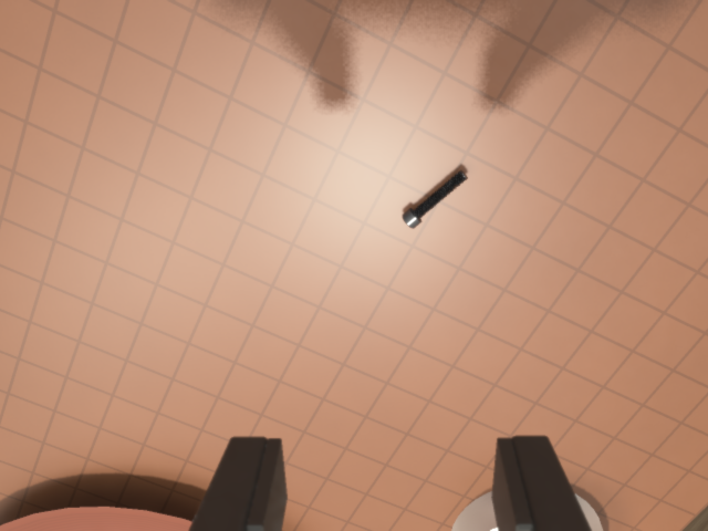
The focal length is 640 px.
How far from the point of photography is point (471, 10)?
18.7 centimetres

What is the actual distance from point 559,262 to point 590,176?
3.2cm

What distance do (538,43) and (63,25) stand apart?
142mm

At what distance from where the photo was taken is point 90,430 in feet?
0.876

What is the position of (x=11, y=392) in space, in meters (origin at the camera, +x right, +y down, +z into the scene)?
(-0.135, 0.050, 0.261)

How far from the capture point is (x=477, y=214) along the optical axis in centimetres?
21.4

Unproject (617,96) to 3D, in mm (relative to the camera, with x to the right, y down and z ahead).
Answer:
(82, -52, 194)

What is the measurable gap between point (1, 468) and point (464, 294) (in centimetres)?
20.9

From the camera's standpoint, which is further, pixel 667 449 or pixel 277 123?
pixel 667 449

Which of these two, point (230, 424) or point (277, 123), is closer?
point (277, 123)

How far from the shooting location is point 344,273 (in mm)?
228

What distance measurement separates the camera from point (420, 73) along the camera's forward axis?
0.642 ft

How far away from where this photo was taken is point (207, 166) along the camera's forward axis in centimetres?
21.4

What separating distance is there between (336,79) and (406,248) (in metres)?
0.061

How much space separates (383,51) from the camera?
194 mm

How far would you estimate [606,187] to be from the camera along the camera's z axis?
0.207 m
